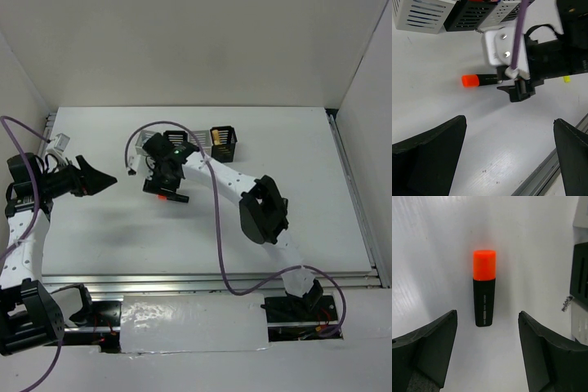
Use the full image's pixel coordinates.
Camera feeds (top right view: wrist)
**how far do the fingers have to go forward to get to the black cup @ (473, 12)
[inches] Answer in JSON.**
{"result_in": 11.3}

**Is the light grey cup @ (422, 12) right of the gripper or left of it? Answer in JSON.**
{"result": "left"}

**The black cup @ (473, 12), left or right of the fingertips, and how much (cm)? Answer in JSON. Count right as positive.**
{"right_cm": -8.3}

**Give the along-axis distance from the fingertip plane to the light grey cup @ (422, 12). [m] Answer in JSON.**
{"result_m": 0.224}

